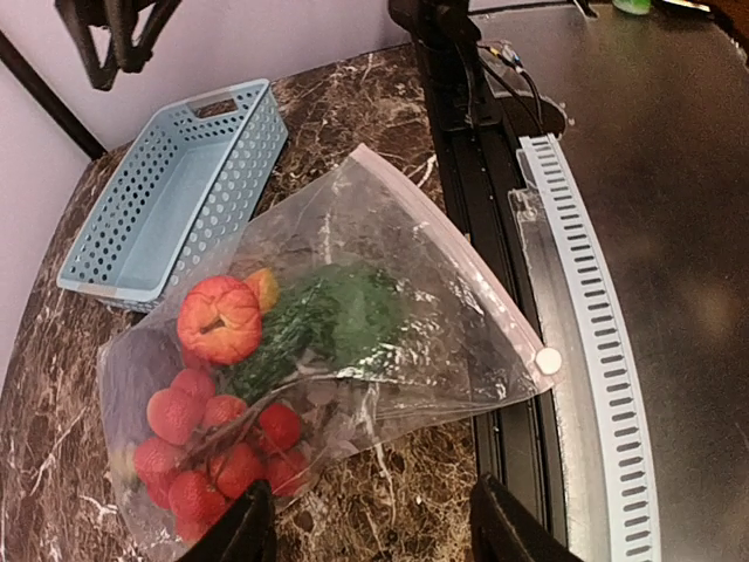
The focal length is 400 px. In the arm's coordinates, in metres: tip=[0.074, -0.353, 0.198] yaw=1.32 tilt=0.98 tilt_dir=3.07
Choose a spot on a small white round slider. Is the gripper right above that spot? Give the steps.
Small white round slider: pixel (547, 357)
Going straight down, the gripper lands at: (445, 494)
Error right in the picture ≈ 0.071 m
Error up in the picture ≈ 0.070 m
Picture right, in the arm's axes = (cos(yaw), sin(yaw)) = (cos(1.32), sin(1.32)) = (0.248, 0.969)
Picture up, in the arm's axes = (-sin(yaw), cos(yaw)) = (-0.969, 0.248)
Move = error right × picture right + error up × picture up = 0.071 × (0.248, 0.969) + 0.070 × (-0.969, 0.248) = (-0.050, 0.086) m
Goal = tip + move = (0.074, -0.353) + (-0.050, 0.086) = (0.024, -0.267) m
Length of the move = √((-0.050)² + 0.086²) = 0.099 m
Lined up (within 0.02 m)? 0.099 ≥ 0.02, so no
